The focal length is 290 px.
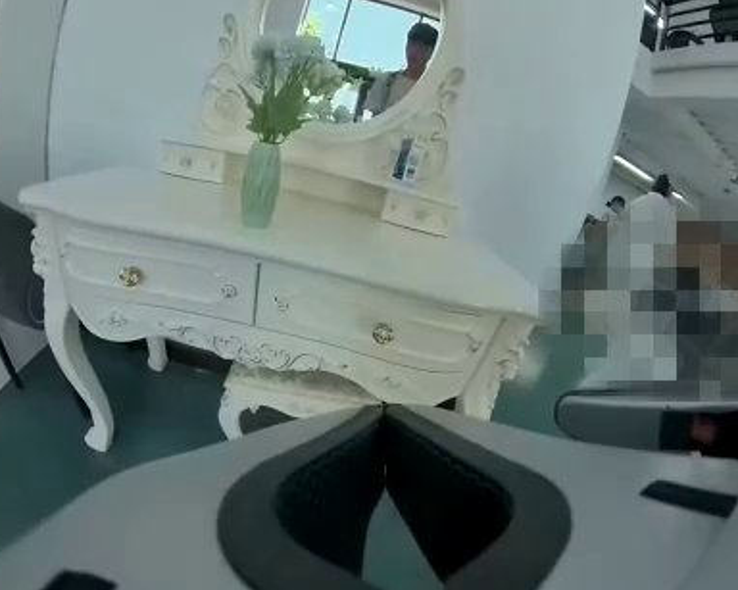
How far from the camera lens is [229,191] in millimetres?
564

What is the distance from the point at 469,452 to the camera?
0.071 m

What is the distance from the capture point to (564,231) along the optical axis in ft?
2.825

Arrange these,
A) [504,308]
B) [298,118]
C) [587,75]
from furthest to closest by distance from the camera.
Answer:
1. [587,75]
2. [504,308]
3. [298,118]

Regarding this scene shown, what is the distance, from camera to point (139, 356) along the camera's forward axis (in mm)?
996

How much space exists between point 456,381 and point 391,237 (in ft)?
1.016

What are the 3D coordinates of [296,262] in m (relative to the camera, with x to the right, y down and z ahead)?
(-0.103, -0.046, 0.403)

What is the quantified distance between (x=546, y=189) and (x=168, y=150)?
1.050 meters

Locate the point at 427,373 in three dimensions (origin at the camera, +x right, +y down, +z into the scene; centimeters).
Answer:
(10.2, 13.9, 49.8)

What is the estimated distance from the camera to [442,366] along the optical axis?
48.8 centimetres

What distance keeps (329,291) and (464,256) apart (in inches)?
12.56

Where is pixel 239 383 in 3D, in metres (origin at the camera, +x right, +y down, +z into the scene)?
(-0.293, 0.204, 0.620)

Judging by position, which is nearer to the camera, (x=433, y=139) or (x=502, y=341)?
(x=502, y=341)

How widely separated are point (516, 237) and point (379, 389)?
66.1 centimetres

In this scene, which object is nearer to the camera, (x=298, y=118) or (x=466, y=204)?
(x=298, y=118)

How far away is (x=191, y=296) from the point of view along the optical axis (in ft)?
1.426

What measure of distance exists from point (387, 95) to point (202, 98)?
18.79 inches

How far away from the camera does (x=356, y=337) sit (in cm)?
46.5

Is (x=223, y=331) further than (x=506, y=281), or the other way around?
(x=506, y=281)

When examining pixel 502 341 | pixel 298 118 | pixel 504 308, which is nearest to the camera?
pixel 298 118

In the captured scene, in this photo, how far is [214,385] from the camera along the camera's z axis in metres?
1.028

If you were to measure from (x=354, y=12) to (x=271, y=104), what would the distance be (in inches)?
19.57

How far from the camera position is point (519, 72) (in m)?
0.601
